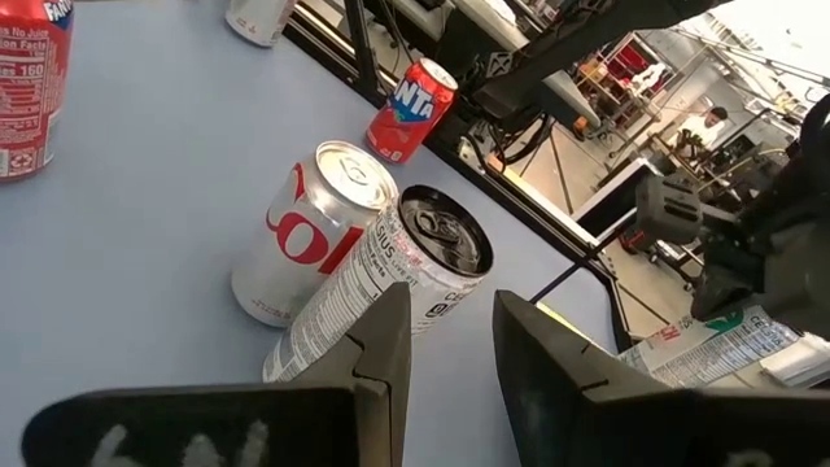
Operator: Tell me the along-axis distance from the gripper's tips to the Coke can at (318, 234). Use cm. Return JSON.
Robot: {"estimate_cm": 12.5}
Operator: What left-right shift would put the TCP in line with the black-topped white can at (433, 253) in cm? Return JSON. Positive means right.
Robot: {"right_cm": -0.5}
Operator: The gripper must shift which way to line up with the Coke can at (318, 234), left or right? Return JSON.
Robot: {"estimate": "left"}
Operator: How far should the end effector advance along its axis to be level with the black-topped white can at (433, 253) in cm? Return JSON.
Robot: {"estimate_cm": 6.9}
